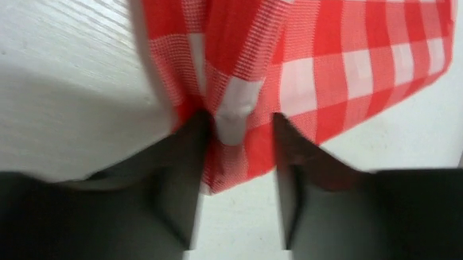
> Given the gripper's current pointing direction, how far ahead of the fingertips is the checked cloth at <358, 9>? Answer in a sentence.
The forward offset of the checked cloth at <358, 9> from the gripper's fingertips along the approach axis is 0.086 m.
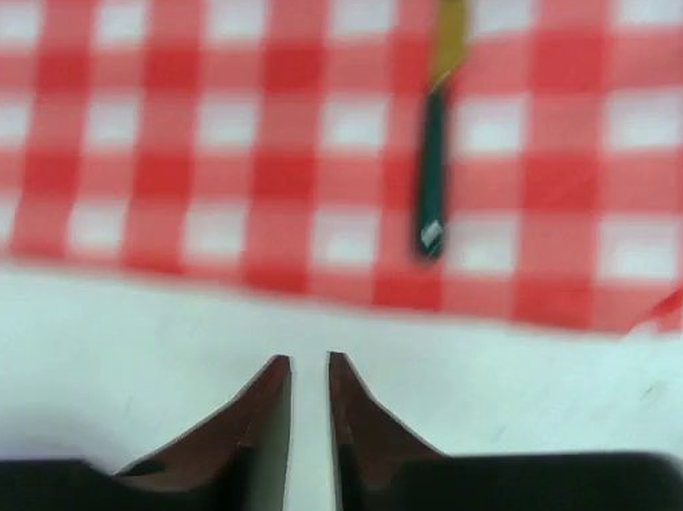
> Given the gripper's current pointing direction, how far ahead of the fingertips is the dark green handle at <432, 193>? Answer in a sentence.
The forward offset of the dark green handle at <432, 193> from the gripper's fingertips along the approach axis is 0.107 m.
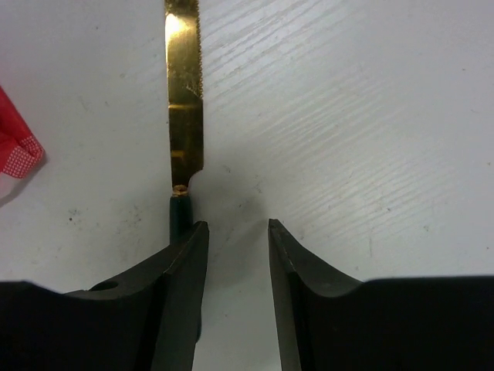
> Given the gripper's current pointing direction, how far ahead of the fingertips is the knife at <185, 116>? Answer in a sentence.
The forward offset of the knife at <185, 116> from the gripper's fingertips along the approach axis is 0.037 m.
